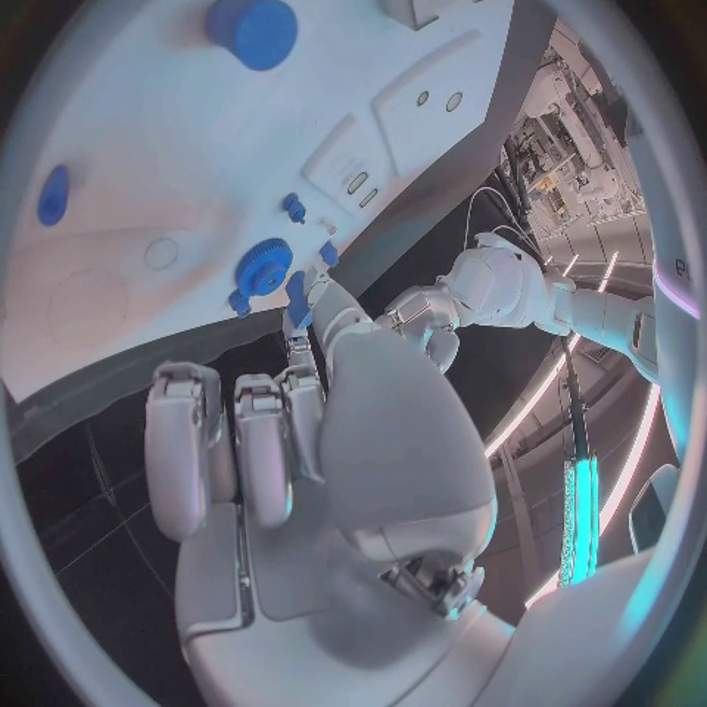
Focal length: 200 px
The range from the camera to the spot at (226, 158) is 76 mm.
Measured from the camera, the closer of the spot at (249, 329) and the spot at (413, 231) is the spot at (249, 329).
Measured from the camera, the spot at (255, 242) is 155 mm away.
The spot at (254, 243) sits 155 mm from the camera.
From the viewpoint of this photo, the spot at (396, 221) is 336 mm away.
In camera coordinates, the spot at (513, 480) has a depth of 1767 mm.
